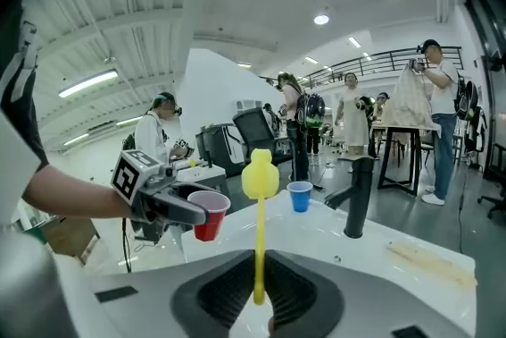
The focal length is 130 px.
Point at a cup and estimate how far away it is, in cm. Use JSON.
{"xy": [211, 227], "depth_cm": 21.9}
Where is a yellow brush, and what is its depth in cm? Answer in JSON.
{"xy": [259, 219], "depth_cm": 12.4}
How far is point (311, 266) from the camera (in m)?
0.072
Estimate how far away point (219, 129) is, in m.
2.436
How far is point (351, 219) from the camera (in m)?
0.254
